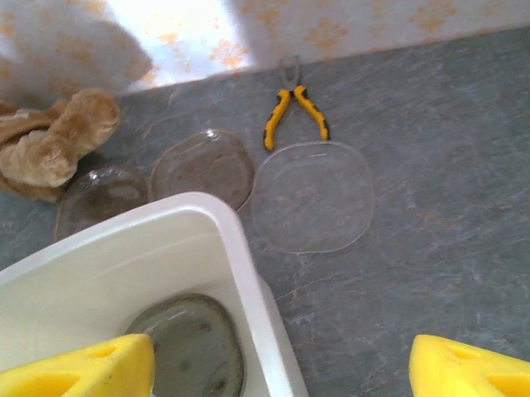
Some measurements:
**Question:** In this image, is the brown plush toy less than 85cm from the tips of the fingers?
Options: Yes | No
**Answer:** Yes

